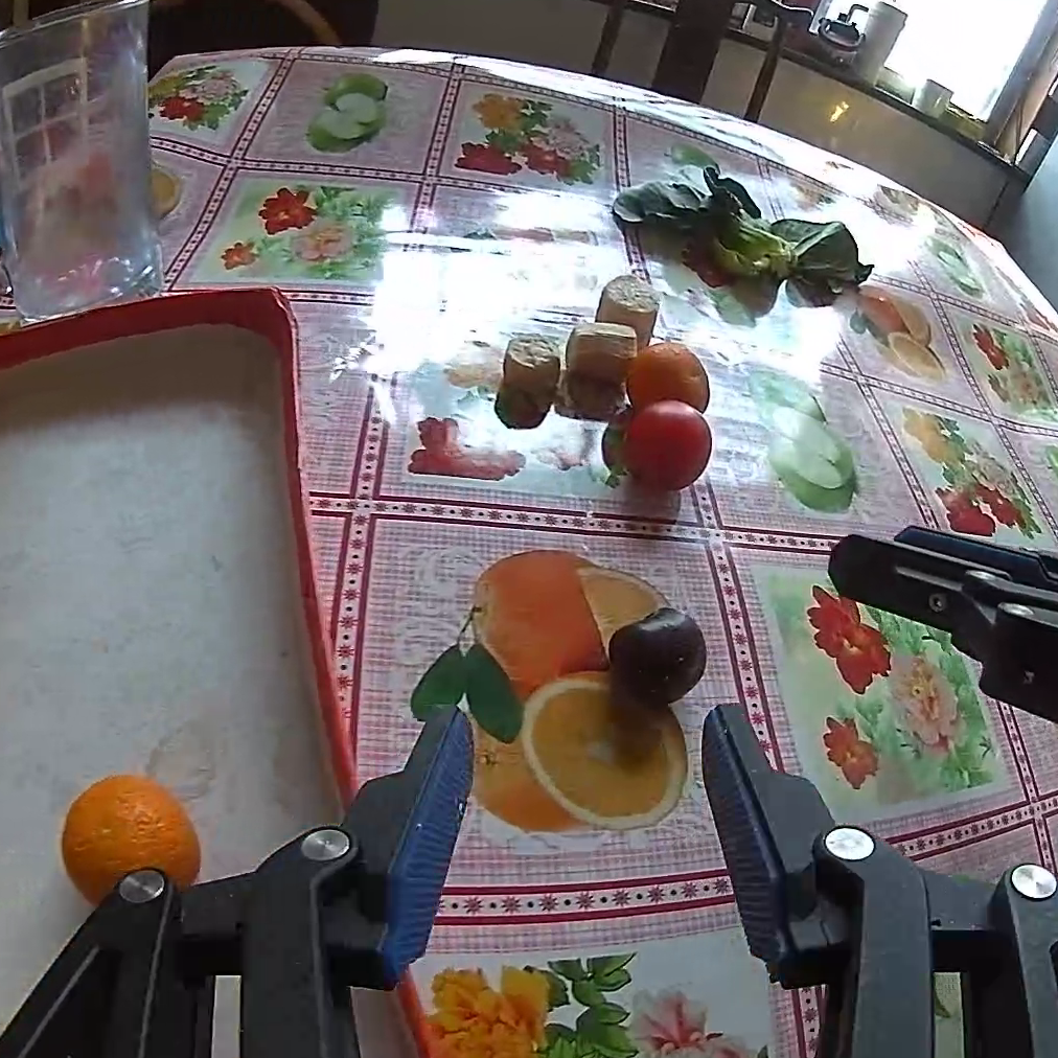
**Question:** To pick up the dark round fruit @ (x=656, y=654), how wide is it across?
A. 5.3 centimetres
B. 1.4 centimetres
C. 10.2 centimetres
D. 2.7 centimetres
**Answer:** D

**Question:** Determine the distance from the dark round fruit @ (x=656, y=654) to the orange @ (x=667, y=371).
A. 100.5 centimetres
B. 11.7 centimetres
C. 24.0 centimetres
D. 49.1 centimetres
**Answer:** B

